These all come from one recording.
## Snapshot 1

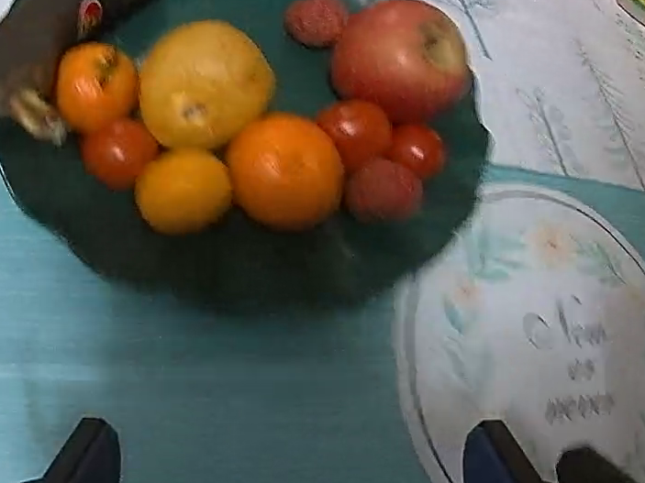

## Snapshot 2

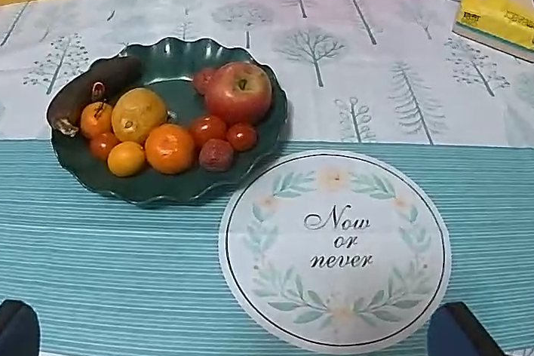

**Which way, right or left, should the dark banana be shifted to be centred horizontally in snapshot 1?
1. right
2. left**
1

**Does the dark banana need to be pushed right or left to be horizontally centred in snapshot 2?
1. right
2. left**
1

